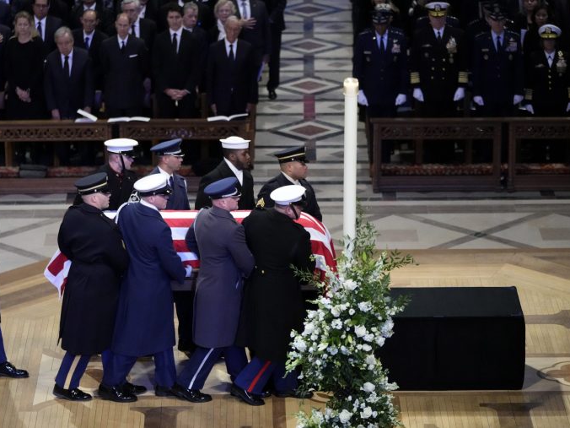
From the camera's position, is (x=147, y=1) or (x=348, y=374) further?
(x=147, y=1)

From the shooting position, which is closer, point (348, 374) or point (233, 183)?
point (348, 374)

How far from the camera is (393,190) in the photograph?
1041 inches

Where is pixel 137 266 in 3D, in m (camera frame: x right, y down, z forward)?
(-0.94, 0.33, 16.65)

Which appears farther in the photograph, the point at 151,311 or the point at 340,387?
the point at 151,311

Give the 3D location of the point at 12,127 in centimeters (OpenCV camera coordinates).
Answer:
(-271, -86, 2601)

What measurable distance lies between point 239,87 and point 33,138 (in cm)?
216

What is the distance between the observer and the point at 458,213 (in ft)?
82.8

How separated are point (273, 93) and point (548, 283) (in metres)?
11.5

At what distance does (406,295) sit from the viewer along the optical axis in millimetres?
17212

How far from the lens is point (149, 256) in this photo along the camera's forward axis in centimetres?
1659

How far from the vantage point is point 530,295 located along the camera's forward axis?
794 inches

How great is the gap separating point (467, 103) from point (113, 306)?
39.3 ft

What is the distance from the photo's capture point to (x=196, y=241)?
16.8m

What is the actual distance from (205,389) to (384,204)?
837 centimetres

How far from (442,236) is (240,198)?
5.09m

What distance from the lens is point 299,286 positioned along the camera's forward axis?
54.1ft

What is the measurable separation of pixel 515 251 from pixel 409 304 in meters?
5.19

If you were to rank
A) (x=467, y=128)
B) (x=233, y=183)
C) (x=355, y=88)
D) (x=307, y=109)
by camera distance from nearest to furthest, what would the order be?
(x=355, y=88), (x=233, y=183), (x=467, y=128), (x=307, y=109)

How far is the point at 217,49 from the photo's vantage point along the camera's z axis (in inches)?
1041

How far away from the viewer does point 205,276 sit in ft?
54.8

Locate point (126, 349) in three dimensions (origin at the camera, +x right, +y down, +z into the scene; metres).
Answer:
(-1.01, 0.87, 16.74)

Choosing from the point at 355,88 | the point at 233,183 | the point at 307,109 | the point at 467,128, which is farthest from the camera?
the point at 307,109
